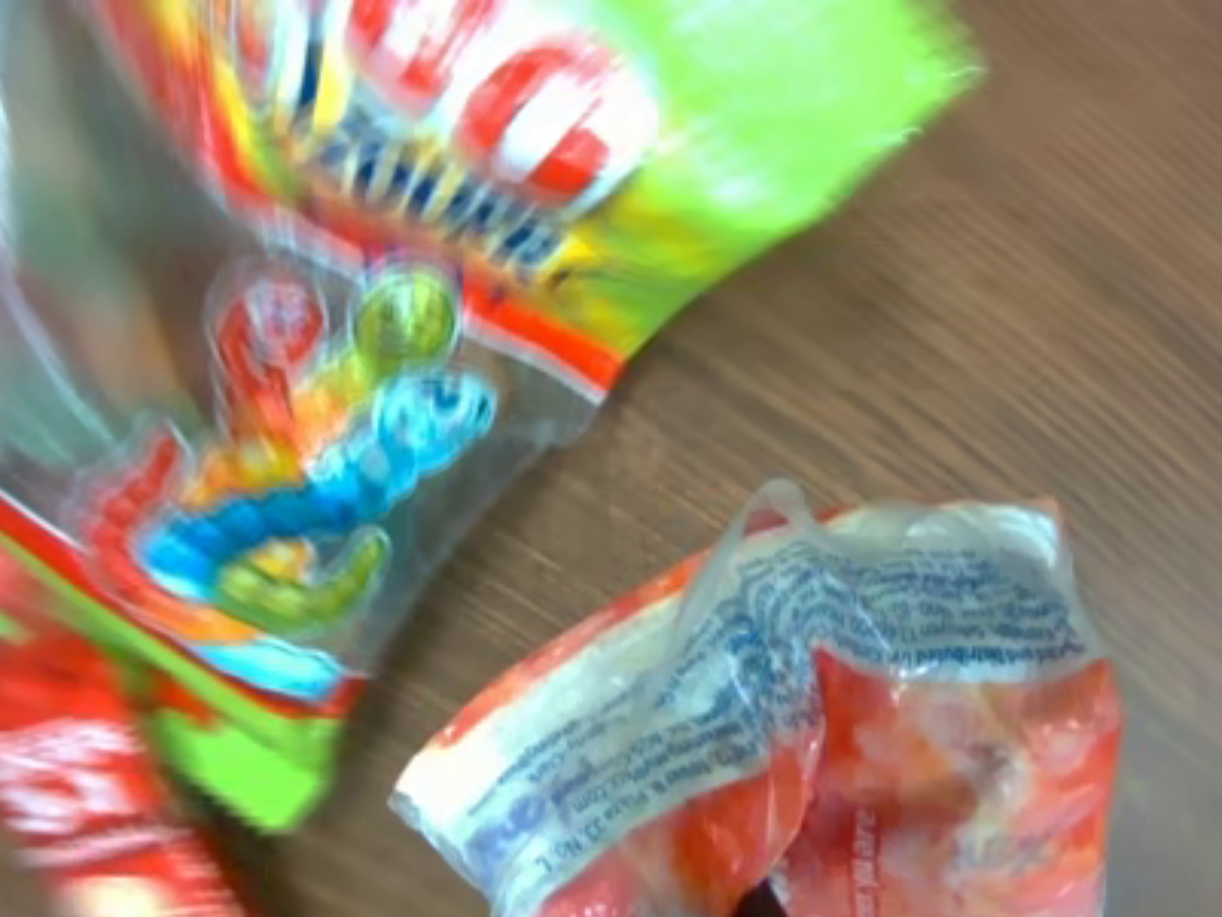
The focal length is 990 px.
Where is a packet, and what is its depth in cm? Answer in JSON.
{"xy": [818, 726], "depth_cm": 8.6}
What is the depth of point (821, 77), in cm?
10.6
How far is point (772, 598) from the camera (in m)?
0.086
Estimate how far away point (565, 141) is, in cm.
11.9
